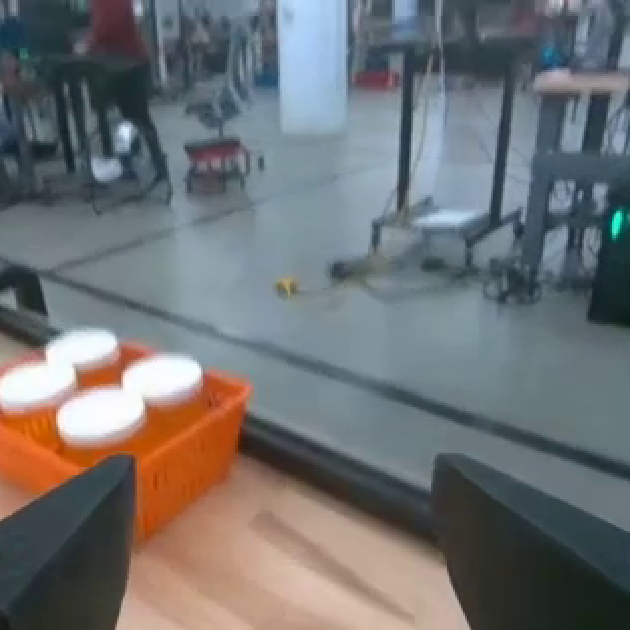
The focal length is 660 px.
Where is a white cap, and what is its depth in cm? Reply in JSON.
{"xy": [103, 415], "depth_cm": 33.5}
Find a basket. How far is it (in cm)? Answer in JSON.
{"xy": [184, 465], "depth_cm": 34.3}
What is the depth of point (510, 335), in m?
2.38
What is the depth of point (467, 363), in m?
2.22
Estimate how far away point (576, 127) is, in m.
2.72
